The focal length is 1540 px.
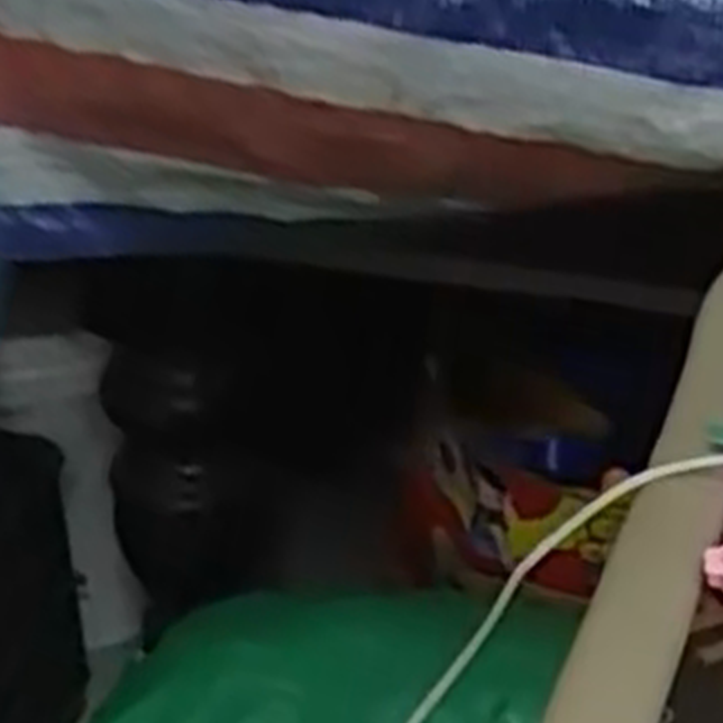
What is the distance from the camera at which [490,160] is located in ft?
2.661

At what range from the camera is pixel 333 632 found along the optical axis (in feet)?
3.808

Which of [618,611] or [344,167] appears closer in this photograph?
[618,611]

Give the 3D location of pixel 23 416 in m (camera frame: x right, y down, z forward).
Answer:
(-0.280, 0.046, 1.322)

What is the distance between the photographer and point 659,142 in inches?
30.07

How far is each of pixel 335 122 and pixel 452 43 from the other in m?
0.083

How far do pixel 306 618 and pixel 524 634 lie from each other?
0.193 metres

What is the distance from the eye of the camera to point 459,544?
48.96 inches

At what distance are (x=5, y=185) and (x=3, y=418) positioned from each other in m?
0.443

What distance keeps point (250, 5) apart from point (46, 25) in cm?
12.7

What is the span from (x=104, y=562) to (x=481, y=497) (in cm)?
39.0

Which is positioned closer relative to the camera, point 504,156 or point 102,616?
point 504,156

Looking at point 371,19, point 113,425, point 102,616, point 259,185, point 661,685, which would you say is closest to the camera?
point 661,685

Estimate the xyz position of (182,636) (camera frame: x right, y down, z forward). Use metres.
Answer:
(-0.139, 0.216, 1.234)

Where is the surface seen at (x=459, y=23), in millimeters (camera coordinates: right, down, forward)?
(49, -170, 772)

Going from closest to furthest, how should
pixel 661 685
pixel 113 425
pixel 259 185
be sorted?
pixel 661 685, pixel 259 185, pixel 113 425

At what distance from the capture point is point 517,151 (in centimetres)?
79.9

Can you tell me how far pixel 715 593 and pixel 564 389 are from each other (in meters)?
0.756

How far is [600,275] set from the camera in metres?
1.006

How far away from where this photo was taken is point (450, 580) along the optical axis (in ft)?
4.007

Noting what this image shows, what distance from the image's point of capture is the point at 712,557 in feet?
1.736

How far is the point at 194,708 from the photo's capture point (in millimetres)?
1104
